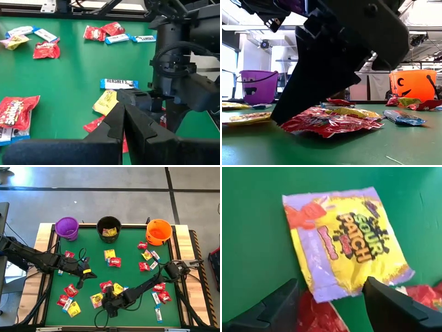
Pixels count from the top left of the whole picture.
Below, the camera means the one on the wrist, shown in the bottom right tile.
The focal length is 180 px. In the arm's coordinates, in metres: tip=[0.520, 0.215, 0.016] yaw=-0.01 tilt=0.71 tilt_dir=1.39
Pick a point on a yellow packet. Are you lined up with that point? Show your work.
Yellow packet: at (349, 242)
Where the gripper would land if it went straight down: (334, 285)
Gap right in the picture ≈ 0.012 m
Gap up in the picture ≈ 0.028 m
Picture right, in the arm's axes = (cos(yaw), sin(yaw)) = (cos(-0.01), sin(-0.01)) = (1.000, -0.010)
Picture up, in the arm's axes = (-sin(yaw), cos(yaw)) = (0.010, 1.000)
Move = gap right × picture right + gap up × picture up = 0.012 × (1.000, -0.010) + 0.028 × (0.010, 1.000) = (0.012, 0.028) m
New position = tip + move = (0.520, 0.215) + (0.012, 0.028) = (0.532, 0.243) m
Distance to move = √(0.012² + 0.028²) = 0.030 m
Lined up (within 0.02 m)? 0.030 ≥ 0.02, so no
